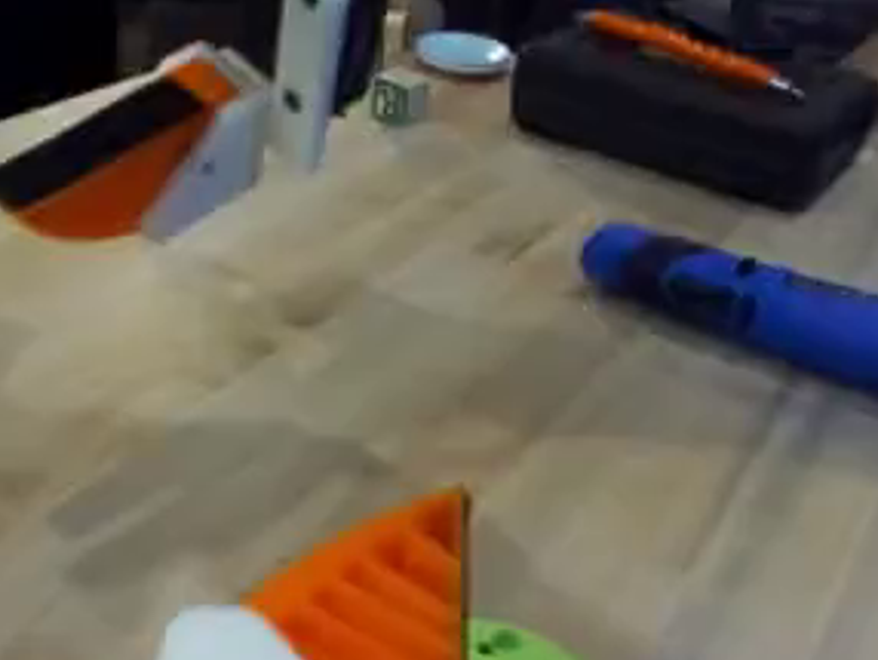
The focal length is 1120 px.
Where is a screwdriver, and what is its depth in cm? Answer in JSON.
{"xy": [784, 311], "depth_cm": 57.2}
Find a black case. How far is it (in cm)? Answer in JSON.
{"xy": [692, 102], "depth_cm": 74.8}
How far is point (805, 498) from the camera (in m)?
0.500
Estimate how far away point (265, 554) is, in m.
0.430
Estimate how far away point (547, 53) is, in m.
0.795
